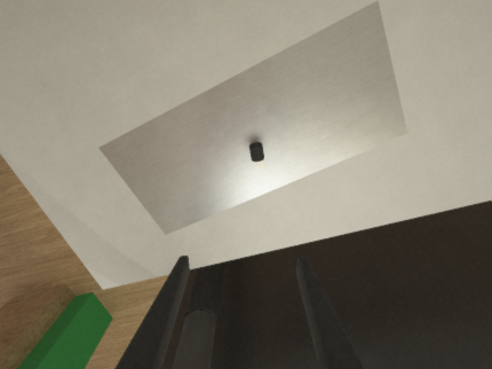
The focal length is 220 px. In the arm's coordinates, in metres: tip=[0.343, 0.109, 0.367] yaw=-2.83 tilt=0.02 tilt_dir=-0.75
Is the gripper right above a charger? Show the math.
Charger: pixel (256, 152)
Where the gripper would land: (247, 135)
Gap right in the picture ≈ 0.017 m
Gap up in the picture ≈ -0.025 m
Picture right, in the arm's axes = (cos(yaw), sin(yaw)) = (cos(-2.83), sin(-2.83)) = (-0.952, -0.307)
Picture up, in the arm's axes = (-sin(yaw), cos(yaw)) = (0.307, -0.952)
Move = gap right * picture right + gap up * picture up = 0.017 * (-0.952, -0.307) + (-0.025) * (0.307, -0.952) = (-0.024, 0.019) m
Target = tip + move = (0.343, 0.109) + (-0.024, 0.019) = (0.319, 0.128) m
Distance to move = sqrt((-0.024)^2 + 0.019^2) = 0.031 m
Lined up (within 0.02 m)? 0.031 >= 0.02, so no
